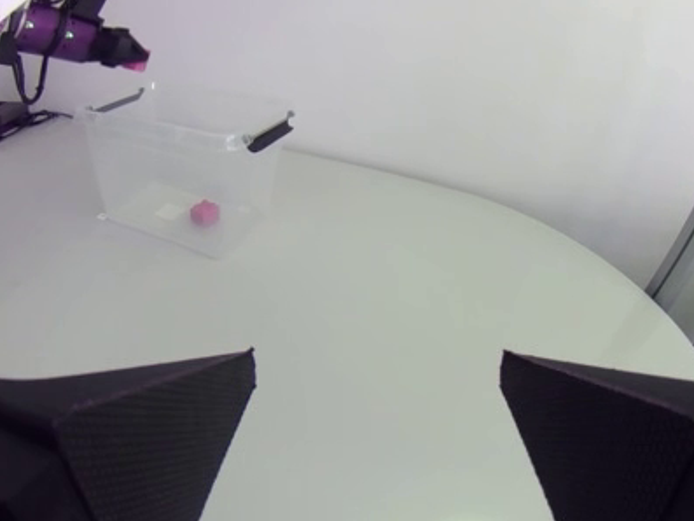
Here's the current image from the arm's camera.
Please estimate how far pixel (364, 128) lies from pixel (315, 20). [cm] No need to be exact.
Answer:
~25 centimetres.
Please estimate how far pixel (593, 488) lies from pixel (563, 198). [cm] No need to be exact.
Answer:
~86 centimetres.
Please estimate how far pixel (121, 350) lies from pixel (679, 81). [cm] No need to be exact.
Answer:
~106 centimetres.
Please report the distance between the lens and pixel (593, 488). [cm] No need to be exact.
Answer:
~5 centimetres.
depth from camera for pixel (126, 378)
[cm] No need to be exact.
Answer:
~6 centimetres.
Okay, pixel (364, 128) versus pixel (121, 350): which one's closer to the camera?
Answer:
Pixel (121, 350).
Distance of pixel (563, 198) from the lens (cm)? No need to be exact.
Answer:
~78 centimetres.
